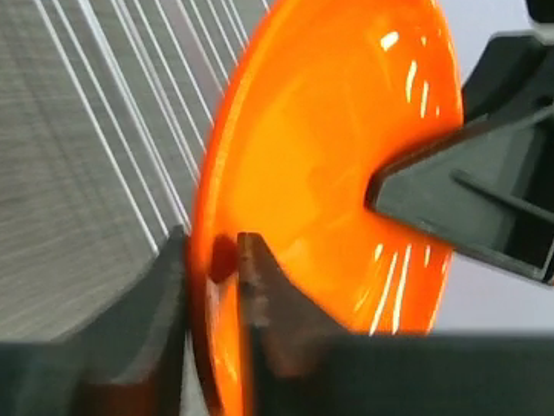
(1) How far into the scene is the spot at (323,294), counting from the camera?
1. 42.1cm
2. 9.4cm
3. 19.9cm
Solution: 3
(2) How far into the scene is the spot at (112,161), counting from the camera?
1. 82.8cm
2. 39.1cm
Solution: 2
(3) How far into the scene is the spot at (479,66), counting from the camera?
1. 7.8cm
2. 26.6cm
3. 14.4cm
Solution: 2
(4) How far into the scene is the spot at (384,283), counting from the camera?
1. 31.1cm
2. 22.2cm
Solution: 2
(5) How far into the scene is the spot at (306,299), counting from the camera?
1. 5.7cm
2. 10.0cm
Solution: 2
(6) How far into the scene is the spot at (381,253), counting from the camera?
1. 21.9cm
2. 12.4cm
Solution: 1
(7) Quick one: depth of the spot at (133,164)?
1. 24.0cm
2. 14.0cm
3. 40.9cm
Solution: 3
